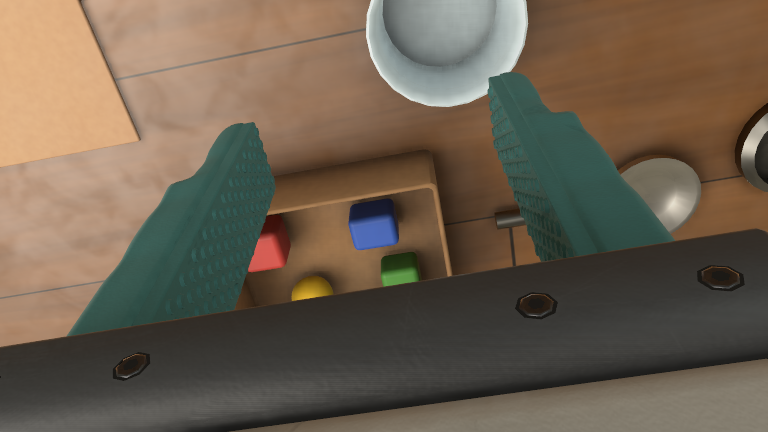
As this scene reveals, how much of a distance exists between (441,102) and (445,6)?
62 mm

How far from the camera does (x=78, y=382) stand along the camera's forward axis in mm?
73

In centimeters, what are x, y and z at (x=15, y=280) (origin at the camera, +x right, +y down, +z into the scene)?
(-27.1, 4.7, 43.2)

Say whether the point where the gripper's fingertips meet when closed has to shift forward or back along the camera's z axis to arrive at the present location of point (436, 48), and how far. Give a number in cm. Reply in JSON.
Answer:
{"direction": "forward", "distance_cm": 15.8}

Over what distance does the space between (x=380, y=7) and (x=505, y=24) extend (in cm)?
6.7

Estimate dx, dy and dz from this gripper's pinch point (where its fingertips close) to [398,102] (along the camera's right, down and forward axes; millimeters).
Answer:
(11, -45, 178)

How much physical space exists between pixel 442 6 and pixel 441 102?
0.202 ft

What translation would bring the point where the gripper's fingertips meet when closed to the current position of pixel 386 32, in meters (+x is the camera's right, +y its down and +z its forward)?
(0.004, -0.080, 0.152)

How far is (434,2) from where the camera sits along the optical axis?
329 millimetres

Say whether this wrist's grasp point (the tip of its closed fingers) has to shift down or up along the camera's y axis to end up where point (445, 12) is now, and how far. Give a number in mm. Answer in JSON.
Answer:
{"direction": "up", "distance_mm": 90}

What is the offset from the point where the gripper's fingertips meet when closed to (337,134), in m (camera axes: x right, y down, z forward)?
(-0.027, -0.026, 0.189)

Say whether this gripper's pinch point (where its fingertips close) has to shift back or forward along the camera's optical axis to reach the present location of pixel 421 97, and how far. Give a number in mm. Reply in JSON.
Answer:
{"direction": "forward", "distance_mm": 125}

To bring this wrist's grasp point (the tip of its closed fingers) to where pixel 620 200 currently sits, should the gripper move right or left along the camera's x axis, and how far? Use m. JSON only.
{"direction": "right", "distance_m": 0.044}

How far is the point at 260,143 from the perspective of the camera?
0.595 ft

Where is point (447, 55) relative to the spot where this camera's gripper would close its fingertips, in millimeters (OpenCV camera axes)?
(39, -69, 160)

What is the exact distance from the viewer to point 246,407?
0.210 feet

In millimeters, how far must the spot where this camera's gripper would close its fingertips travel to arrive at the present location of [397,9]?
173

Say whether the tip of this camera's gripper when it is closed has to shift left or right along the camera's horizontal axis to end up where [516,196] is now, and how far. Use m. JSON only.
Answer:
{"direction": "right", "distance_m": 0.036}

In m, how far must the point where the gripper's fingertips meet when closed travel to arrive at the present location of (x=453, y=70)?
0.171

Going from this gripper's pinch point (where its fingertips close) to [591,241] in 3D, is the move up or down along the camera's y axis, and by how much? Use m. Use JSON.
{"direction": "down", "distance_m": 0.030}
